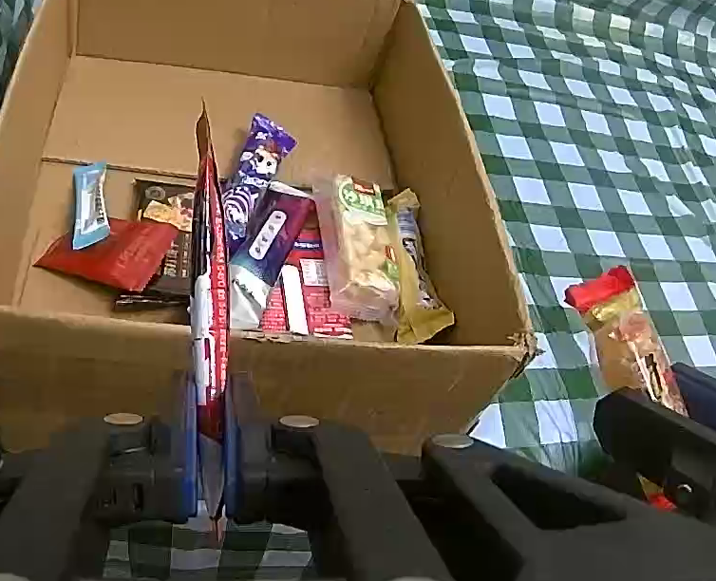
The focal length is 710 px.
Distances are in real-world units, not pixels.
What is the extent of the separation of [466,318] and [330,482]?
0.33 meters

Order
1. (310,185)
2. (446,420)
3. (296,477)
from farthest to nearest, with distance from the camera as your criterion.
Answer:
(310,185) > (446,420) > (296,477)

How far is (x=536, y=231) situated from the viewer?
0.59 meters

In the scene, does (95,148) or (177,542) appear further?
(95,148)

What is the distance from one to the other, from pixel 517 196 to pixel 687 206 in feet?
0.69

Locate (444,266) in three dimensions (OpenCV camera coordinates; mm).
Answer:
(56, -15, 449)

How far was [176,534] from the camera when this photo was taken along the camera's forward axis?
1.325 ft

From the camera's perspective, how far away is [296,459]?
10.5 centimetres

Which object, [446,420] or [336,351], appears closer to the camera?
[336,351]

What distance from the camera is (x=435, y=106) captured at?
0.48 meters

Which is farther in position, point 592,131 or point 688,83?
point 688,83

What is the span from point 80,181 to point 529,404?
34.1 cm

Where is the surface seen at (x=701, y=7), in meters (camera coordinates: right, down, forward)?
(0.520, -0.385, 0.884)

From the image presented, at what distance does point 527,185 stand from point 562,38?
0.992 ft

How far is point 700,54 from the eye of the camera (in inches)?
35.06

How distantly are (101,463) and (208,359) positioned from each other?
5.7 cm

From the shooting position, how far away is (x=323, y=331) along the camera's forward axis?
1.387 feet

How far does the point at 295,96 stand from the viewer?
0.58 meters

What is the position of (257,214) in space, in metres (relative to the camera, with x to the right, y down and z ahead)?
(-0.067, -0.051, 0.470)

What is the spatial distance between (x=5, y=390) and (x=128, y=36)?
0.34m

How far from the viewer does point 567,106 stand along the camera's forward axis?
0.72m

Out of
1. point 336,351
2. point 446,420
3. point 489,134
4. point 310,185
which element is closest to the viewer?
point 336,351

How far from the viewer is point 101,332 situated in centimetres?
28.4
